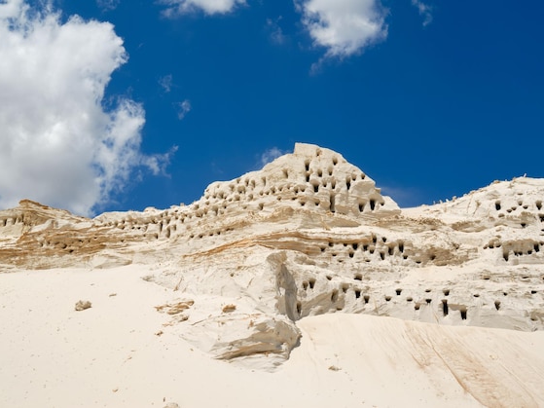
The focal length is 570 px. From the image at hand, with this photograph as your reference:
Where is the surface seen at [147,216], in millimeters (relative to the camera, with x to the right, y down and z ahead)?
(-8115, 825, 37055)

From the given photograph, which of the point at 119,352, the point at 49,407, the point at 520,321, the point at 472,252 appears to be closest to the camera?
the point at 49,407

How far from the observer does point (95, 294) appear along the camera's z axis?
27.8 m

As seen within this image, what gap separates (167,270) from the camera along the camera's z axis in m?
29.3

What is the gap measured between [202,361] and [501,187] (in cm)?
2548

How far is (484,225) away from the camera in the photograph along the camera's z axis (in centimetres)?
3310

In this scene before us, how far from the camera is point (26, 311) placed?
25796mm

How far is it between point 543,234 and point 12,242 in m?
32.0

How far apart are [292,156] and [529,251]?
582 inches

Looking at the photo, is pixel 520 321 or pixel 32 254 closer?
pixel 520 321

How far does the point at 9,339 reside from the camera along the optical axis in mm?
22508

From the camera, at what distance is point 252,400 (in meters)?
18.6

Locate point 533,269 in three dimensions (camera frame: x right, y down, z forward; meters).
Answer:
(12.78, 3.19, 28.03)

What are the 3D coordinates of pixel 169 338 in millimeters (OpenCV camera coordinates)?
(-3978, 5228, 22154)

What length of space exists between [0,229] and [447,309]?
103 feet

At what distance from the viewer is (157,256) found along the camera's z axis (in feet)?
108

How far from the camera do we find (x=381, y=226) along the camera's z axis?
3280 cm

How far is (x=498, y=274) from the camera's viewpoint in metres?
28.0

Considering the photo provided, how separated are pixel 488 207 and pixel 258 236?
14964mm

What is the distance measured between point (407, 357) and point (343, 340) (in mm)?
2636

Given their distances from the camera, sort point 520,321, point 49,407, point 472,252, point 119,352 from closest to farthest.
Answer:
point 49,407
point 119,352
point 520,321
point 472,252

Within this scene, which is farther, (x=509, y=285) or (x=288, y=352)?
(x=509, y=285)

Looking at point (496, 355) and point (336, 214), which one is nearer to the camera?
point (496, 355)
